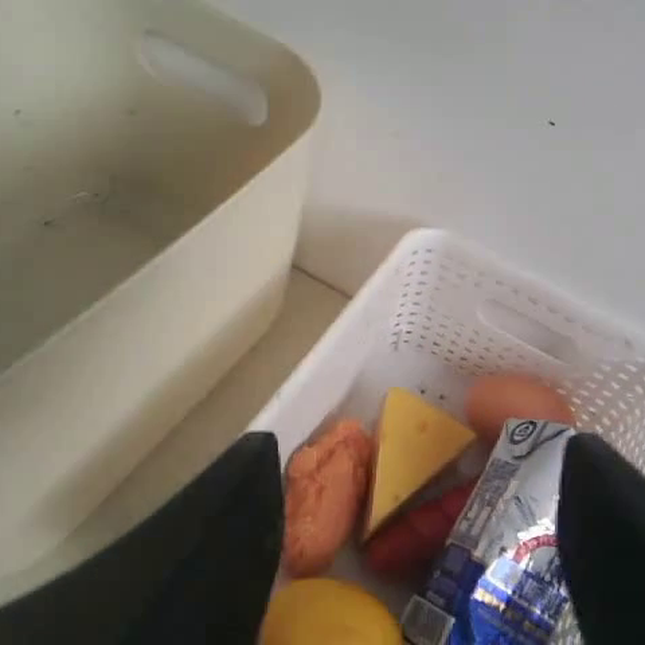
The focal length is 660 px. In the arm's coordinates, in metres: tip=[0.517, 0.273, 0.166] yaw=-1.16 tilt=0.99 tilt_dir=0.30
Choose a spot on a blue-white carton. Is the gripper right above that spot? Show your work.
Blue-white carton: at (495, 551)
Where the gripper would land: (341, 629)
Error right in the image ≈ 0.055 m
Error up in the image ≈ 0.026 m
Image right, in the arm's axes = (cos(yaw), sin(yaw)) = (cos(-1.16), sin(-1.16)) = (0.399, -0.917)
Image up, in the arm's axes = (-sin(yaw), cos(yaw)) = (0.917, 0.399)
Move = error right × image right + error up × image up = 0.055 × (0.399, -0.917) + 0.026 × (0.917, 0.399) = (0.046, -0.040) m
New position = tip + move = (0.517, 0.273) + (0.046, -0.040) = (0.563, 0.233) m
Distance to move = √(0.046² + (-0.040)²) = 0.061 m
Lined up (within 0.02 m)? 0.061 ≥ 0.02, so no
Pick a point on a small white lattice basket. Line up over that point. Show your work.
Small white lattice basket: at (434, 289)
Where the gripper would land: (341, 629)
Error right in the image ≈ 0.036 m
Error up in the image ≈ 0.160 m
Image right, in the arm's axes = (cos(yaw), sin(yaw)) = (cos(-1.16), sin(-1.16)) = (0.399, -0.917)
Image up, in the arm's axes = (-sin(yaw), cos(yaw)) = (0.917, 0.399)
Move = error right × image right + error up × image up = 0.036 × (0.399, -0.917) + 0.160 × (0.917, 0.399) = (0.161, 0.031) m
New position = tip + move = (0.517, 0.273) + (0.161, 0.031) = (0.678, 0.304) m
Distance to move = √(0.161² + 0.031²) = 0.164 m
Lined up before the move (within 0.02 m)? 0.164 ≥ 0.02, so no
